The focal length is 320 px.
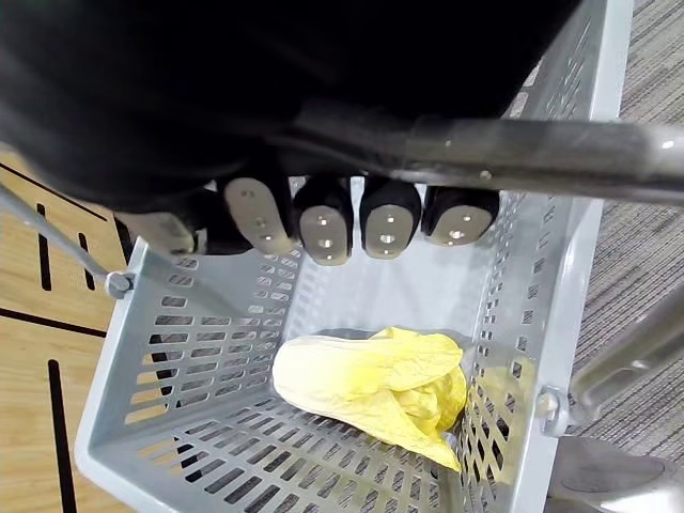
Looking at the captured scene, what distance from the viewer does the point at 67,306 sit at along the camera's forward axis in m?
0.573

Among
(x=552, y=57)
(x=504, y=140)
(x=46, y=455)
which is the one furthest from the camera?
(x=46, y=455)

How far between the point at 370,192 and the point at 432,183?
1.6 centimetres

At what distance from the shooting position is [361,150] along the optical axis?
6.1 centimetres

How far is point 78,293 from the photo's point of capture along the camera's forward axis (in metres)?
0.616

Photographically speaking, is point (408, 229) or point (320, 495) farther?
point (320, 495)

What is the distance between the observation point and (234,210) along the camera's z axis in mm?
81

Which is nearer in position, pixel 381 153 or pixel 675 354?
pixel 381 153

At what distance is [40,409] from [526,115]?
2.025 ft

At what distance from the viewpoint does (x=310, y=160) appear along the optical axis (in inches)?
2.77

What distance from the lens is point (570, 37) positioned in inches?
5.62

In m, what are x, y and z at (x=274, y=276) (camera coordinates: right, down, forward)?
(-0.056, 0.007, 0.305)

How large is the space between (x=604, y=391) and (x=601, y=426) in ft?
1.240

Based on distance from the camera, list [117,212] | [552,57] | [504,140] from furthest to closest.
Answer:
[552,57] → [117,212] → [504,140]

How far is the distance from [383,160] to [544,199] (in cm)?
11.0

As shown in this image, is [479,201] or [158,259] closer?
[479,201]

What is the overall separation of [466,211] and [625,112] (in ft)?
2.108

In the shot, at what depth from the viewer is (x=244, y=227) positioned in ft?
0.288

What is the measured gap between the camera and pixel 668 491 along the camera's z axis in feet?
0.372

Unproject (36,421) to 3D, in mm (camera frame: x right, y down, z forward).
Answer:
(-378, 195, 404)

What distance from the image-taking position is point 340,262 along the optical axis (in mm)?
102

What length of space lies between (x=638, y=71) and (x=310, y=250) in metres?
0.731

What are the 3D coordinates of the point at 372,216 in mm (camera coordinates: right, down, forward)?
(10, -13, 80)
